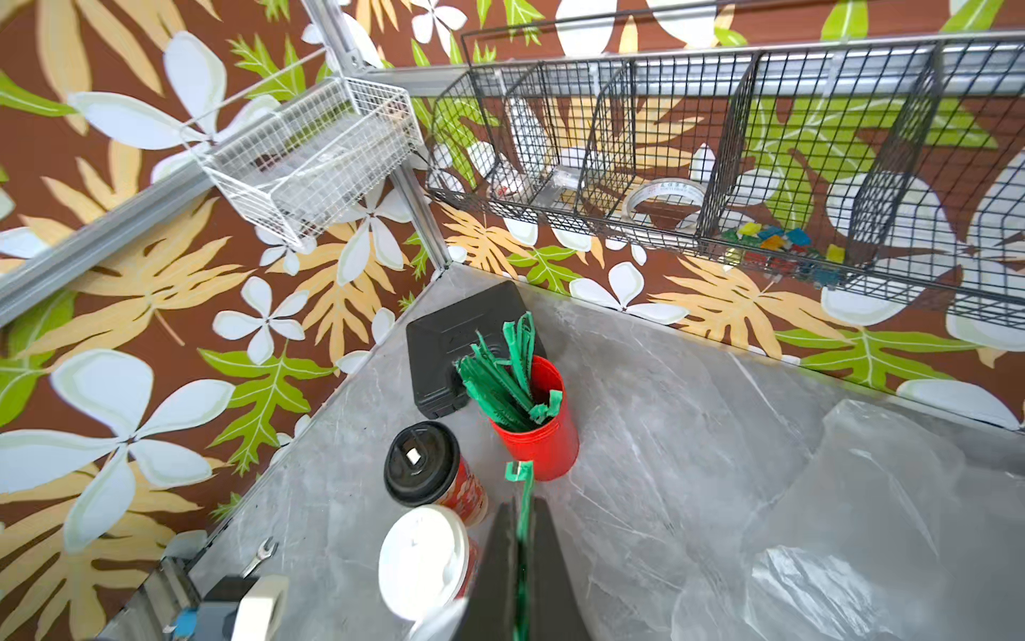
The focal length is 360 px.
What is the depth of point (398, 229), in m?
0.81
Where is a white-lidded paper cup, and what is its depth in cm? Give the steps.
Location: (428, 550)
Edge pixels: (379, 585), (467, 535)
Apparent span = √((467 - 379)² + (585 - 535)²) = 101 px
Actual span ≈ 9.0 cm
Depth = focal length · actual span / apparent span = 360 · 9.0 / 101 = 32.1 cm
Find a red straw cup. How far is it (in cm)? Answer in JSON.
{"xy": [550, 446], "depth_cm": 45.6}
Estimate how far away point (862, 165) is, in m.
0.35
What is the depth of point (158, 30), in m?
0.43
